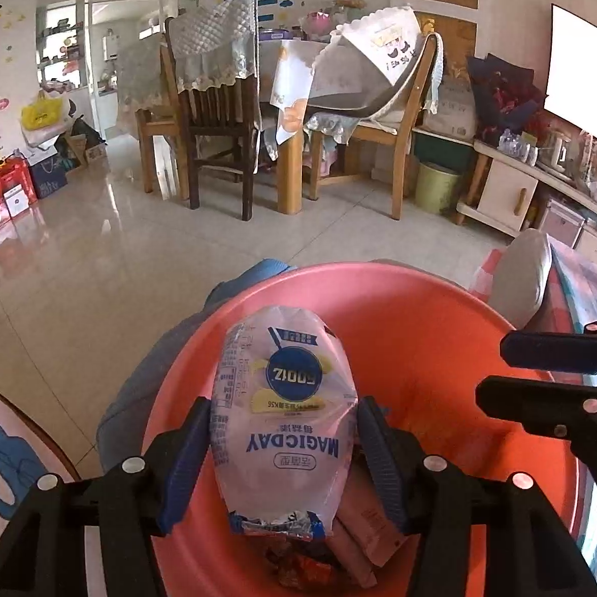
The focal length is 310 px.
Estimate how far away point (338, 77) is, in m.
0.967
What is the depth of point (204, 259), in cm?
109.1
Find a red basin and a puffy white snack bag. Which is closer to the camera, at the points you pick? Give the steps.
Red basin: pixel (464, 344), depth ~ 18.3 cm
Puffy white snack bag: pixel (284, 421), depth ~ 10.6 cm
Depths: 10.6 < 18.3
Closer to the camera: puffy white snack bag
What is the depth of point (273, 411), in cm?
10.9
